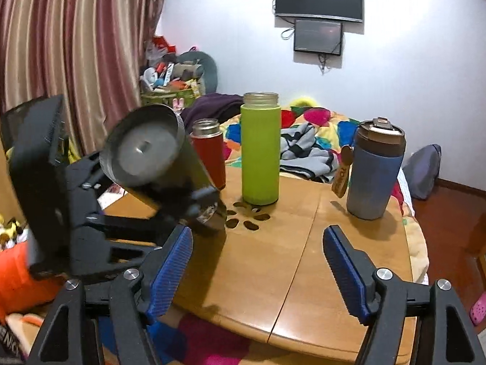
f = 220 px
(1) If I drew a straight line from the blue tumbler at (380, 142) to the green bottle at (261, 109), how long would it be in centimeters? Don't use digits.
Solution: seventeen centimetres
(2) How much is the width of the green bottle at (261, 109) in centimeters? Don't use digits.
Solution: six centimetres
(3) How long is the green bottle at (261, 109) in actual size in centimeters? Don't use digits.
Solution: eighteen centimetres
